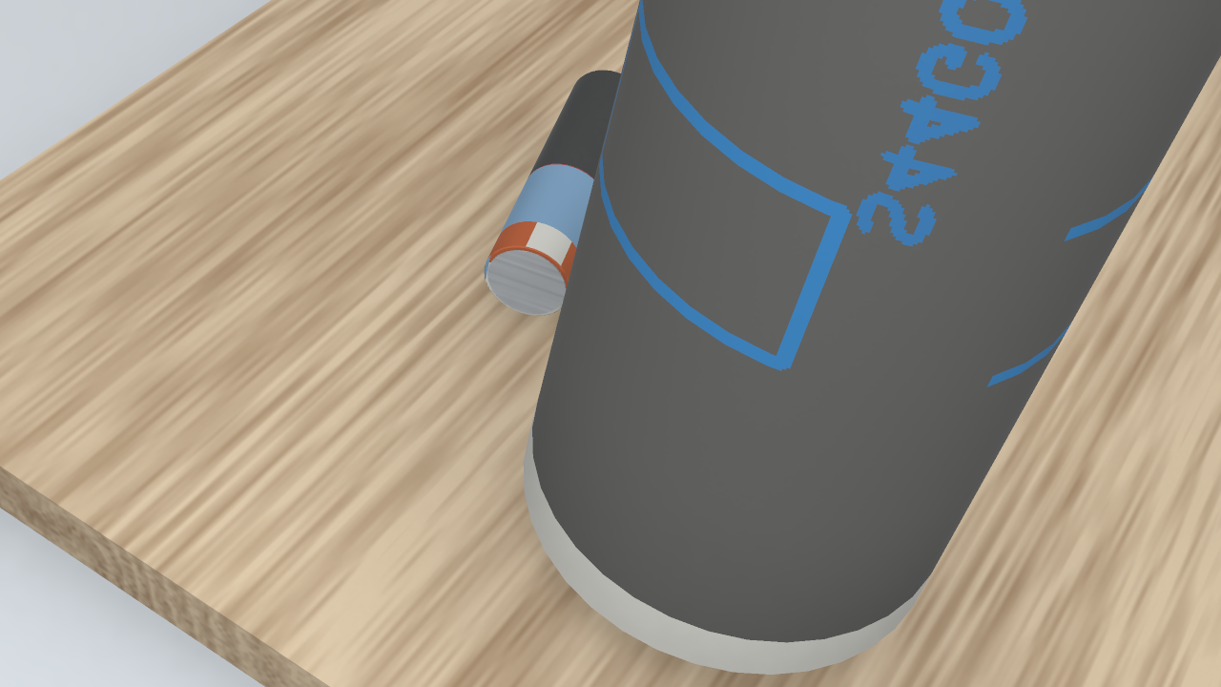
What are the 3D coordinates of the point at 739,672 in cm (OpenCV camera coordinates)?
(1.7, 4.4, 23.6)

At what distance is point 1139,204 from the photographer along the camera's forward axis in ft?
1.097

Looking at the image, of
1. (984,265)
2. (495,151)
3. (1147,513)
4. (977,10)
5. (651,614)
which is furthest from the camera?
(495,151)

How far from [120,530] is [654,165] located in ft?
0.316

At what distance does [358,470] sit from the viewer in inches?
10.01

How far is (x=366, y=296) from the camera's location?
0.278 metres

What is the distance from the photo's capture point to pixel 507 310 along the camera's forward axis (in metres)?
0.282

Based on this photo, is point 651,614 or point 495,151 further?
point 495,151

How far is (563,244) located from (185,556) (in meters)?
0.077

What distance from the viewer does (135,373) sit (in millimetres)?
258

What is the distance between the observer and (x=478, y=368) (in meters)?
0.272

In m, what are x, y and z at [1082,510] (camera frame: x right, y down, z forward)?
(0.074, 0.026, 0.277)

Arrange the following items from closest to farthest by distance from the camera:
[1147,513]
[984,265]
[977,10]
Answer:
[977,10] → [984,265] → [1147,513]

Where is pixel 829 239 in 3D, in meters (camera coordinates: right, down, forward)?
(0.023, -0.011, 0.181)

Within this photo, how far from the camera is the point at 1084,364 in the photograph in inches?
11.83

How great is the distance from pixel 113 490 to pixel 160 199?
0.195ft

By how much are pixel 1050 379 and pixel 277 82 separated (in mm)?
143

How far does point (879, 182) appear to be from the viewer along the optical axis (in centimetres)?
17.4

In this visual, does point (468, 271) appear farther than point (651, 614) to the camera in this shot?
Yes

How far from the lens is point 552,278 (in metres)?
0.275

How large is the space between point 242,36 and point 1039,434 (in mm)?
155

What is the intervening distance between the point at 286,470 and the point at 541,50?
11.3cm
